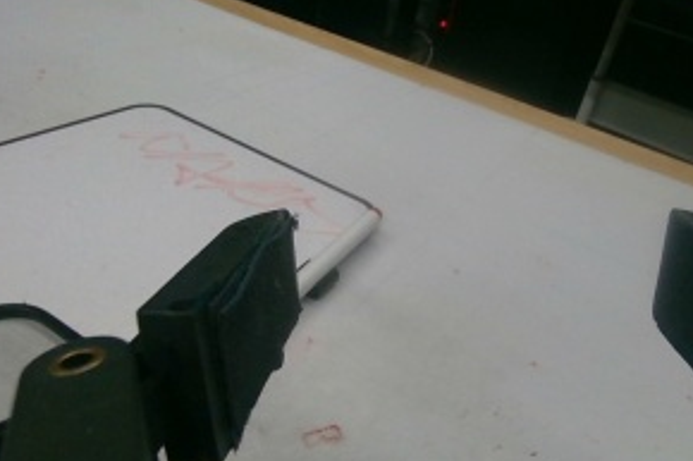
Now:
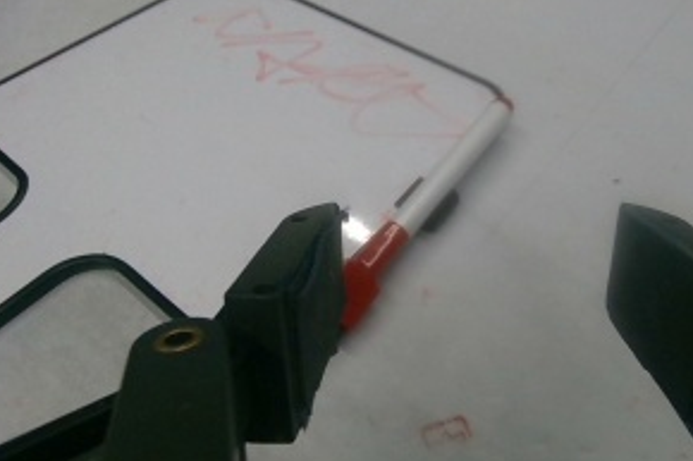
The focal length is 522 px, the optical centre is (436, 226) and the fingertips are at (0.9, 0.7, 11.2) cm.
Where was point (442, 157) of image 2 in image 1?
[325, 246]
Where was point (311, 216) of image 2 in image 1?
[253, 225]
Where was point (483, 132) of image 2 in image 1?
[360, 229]
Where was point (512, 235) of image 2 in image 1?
[379, 302]
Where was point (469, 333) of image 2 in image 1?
[344, 368]
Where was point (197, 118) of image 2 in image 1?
[119, 207]
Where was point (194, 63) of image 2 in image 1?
[119, 167]
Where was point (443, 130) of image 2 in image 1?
[327, 229]
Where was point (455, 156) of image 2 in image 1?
[336, 244]
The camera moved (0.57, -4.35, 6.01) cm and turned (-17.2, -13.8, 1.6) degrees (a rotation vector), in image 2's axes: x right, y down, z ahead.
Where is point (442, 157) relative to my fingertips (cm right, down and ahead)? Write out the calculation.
In image 1: (325, 246)
Lens distortion: small
With the camera's turn undone = (325, 246) rotated by (17.2, 13.8, -1.6) degrees = (450, 88)
Disparity in y = 88 - 157 = -69 px
Pixels from centre = 88 - 226 = -138 px
Depth = (focal length · move down - pixels from centre · move ahead) / disparity = (522 · (-4.35) - (-138) · 6.01) / (-69) = (-2270.7 - (-829.38)) / (-69) = -1441.32 / (-69) = 20.9 cm
Right of the camera = (x - centre x) · depth / focal length = (442 - 436) · 20.9 / 522 = 0.2 cm
Down from the camera = (y - centre y) · depth / focal length = (157 - 226) · 20.9 / 522 = -2.8 cm
From the fingertips = (right, down, depth) - fingertips = (0.2, -2.8, 20.9) - (0.9, 0.7, 11.2) = (-0.7, -3.5, 9.7) cm
Between the fingers? no
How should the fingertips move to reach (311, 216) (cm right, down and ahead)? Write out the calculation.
In image 1: (253, 225)
Lens distortion: small
With the camera's turn undone = (253, 225) rotated by (17.2, 13.8, -1.6) degrees = (379, 70)
Disparity in y = 70 - 216 = -146 px
Pixels from centre = 70 - 226 = -156 px
Depth = (focal length · move down - pixels from centre · move ahead) / disparity = (522 · (-4.35) - (-156) · 6.01) / (-146) = (-2270.7 - (-937.56)) / (-146) = -1333.14 / (-146) = 9.1 cm
Right of the camera = (x - centre x) · depth / focal length = (311 - 436) · 9.1 / 522 = -2.2 cm
Down from the camera = (y - centre y) · depth / focal length = (216 - 226) · 9.1 / 522 = -0.2 cm
From the fingertips = (right, down, depth) - fingertips = (-2.2, -0.2, 9.1) - (0.9, 0.7, 11.2) = (-3.1, -0.9, -2.1) cm
Between the fingers? maybe
